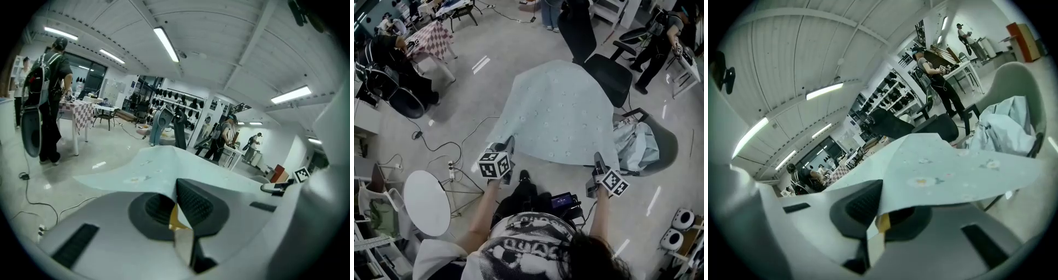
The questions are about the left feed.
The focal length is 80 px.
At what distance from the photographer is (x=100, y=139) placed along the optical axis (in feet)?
4.987

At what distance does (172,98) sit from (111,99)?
3656mm

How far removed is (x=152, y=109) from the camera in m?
3.260

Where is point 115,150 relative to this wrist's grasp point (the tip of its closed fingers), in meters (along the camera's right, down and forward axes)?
(-1.229, 0.178, 1.354)

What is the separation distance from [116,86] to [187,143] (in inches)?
198.98

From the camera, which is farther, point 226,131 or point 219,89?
point 219,89

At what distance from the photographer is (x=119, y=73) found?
3586mm

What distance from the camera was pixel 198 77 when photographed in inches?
114.66

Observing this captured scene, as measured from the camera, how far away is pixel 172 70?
3070 millimetres

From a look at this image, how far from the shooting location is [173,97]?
294.8 cm

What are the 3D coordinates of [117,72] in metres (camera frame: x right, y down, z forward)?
(-3.392, -3.941, 3.460)

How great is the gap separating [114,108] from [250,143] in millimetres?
6019

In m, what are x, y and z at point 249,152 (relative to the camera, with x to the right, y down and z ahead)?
(3.890, 0.739, 3.434)

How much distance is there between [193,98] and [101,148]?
3.048 m

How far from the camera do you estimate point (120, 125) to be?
9.022 ft

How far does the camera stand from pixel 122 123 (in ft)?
10.083

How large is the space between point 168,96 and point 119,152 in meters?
2.596

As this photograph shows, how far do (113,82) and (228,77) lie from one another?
17.786 feet

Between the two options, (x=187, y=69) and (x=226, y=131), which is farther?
(x=187, y=69)

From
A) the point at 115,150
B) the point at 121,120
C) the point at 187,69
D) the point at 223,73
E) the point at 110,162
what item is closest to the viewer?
the point at 110,162

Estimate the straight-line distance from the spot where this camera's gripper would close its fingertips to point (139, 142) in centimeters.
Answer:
230.7

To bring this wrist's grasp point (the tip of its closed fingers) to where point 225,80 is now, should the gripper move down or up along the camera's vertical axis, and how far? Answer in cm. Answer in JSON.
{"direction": "up", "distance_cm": 219.3}

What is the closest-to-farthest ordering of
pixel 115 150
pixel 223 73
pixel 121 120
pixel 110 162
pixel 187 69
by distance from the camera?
pixel 110 162
pixel 115 150
pixel 223 73
pixel 187 69
pixel 121 120

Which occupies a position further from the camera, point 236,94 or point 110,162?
point 236,94

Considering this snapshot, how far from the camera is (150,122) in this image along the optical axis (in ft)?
11.281

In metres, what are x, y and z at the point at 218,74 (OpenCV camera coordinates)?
(1.480, -2.231, 2.225)

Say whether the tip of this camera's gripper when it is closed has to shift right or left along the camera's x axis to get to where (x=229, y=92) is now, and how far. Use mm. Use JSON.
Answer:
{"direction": "right", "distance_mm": 2234}
